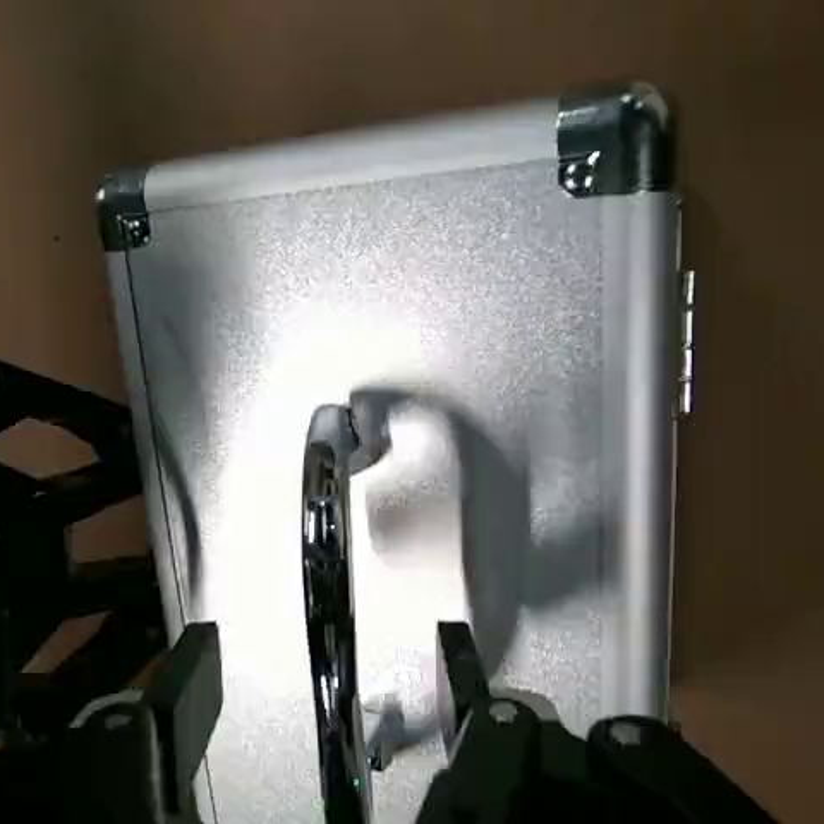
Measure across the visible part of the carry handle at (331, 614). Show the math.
Actual size ≈ 1.1 cm
Edge pixels: (306, 616), (354, 614)
Apparent size = √((354 - 306)² + (616 - 614)²) = 48 px
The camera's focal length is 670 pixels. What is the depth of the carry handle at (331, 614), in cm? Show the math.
Depth = focal length × actual size / apparent size = 670 × 1.1 / 48 = 15.4 cm
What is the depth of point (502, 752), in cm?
9.5
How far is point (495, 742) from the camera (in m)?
0.098
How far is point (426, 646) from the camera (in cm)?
18.6
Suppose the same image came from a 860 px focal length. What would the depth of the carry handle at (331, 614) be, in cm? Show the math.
Depth = focal length × actual size / apparent size = 860 × 1.1 / 48 = 19.7 cm
